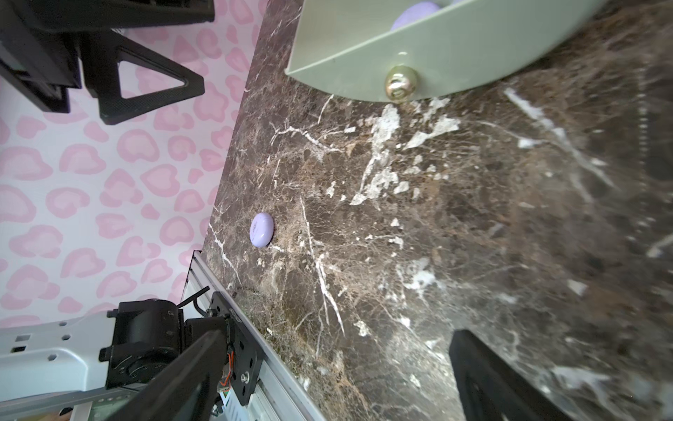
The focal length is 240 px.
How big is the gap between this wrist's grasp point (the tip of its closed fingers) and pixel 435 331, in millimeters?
111

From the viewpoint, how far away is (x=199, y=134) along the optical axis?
58.7 centimetres

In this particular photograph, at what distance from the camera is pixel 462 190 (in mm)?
177

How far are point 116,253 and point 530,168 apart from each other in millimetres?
719

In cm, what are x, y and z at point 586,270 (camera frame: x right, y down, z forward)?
(13.5, 2.9, 12.5)

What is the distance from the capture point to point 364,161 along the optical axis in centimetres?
25.4

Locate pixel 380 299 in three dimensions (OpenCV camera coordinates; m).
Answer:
(0.041, 0.072, 0.209)

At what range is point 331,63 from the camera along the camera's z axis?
17.3 cm

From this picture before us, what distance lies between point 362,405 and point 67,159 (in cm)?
64.2

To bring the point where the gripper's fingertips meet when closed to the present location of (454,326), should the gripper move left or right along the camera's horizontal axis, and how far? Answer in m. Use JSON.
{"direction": "right", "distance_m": 0.084}

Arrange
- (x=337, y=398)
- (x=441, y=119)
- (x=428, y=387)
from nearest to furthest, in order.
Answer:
(x=428, y=387) → (x=441, y=119) → (x=337, y=398)

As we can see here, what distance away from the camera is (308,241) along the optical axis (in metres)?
0.29

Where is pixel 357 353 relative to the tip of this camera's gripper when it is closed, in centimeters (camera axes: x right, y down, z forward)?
(2.1, 7.0, 11.9)

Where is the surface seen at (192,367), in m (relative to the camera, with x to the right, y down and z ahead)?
(-0.046, 0.047, 0.076)

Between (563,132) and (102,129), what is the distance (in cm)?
70.1

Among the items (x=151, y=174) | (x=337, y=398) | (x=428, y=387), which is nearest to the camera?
(x=428, y=387)

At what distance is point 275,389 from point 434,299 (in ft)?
0.75

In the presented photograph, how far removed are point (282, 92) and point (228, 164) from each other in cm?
23.0

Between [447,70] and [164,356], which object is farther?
[164,356]

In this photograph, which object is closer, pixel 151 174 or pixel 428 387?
pixel 428 387

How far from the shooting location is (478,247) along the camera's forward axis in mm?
162

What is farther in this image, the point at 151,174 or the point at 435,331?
the point at 151,174

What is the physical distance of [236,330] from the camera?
1.167 feet

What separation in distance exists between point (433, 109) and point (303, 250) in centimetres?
20.3

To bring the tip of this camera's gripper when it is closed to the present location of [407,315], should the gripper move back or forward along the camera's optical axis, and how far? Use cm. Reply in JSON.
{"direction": "forward", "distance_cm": 9.3}

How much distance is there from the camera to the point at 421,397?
170 mm

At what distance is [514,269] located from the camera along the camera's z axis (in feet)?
0.48
